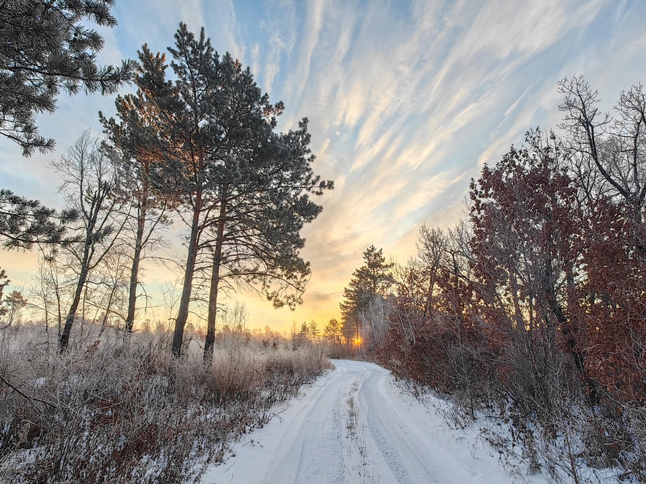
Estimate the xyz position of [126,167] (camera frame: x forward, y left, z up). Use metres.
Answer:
(11.83, 8.07, 3.08)

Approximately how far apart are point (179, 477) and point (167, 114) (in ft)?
31.3

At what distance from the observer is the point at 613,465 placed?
3.63 meters

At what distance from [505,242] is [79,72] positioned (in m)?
8.00

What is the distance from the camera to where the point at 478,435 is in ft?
17.4

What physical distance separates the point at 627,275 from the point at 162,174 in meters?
10.8

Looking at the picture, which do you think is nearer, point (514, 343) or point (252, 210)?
point (514, 343)

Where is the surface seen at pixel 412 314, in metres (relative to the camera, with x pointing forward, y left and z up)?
(11.13, -3.65, -2.94)

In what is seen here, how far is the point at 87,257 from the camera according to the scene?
35.5 ft

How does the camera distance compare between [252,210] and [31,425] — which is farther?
[252,210]

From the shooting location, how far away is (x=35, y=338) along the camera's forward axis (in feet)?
24.6

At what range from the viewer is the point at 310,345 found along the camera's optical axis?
72.3 ft

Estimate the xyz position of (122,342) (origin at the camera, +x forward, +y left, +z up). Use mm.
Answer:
(7324, 5094, -2567)

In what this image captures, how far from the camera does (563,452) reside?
13.6 feet

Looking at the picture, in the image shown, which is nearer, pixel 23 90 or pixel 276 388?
pixel 23 90

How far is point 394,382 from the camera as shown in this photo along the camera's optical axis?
1318 cm

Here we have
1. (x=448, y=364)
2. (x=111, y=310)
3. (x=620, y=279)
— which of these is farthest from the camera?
(x=111, y=310)

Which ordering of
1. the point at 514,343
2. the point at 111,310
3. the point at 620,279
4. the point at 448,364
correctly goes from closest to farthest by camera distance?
the point at 620,279 < the point at 514,343 < the point at 448,364 < the point at 111,310

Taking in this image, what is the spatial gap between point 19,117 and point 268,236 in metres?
6.23

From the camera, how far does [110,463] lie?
350 cm

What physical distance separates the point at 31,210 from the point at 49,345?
317cm

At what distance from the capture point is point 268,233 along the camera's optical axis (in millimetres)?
9759

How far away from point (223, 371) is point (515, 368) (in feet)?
23.6
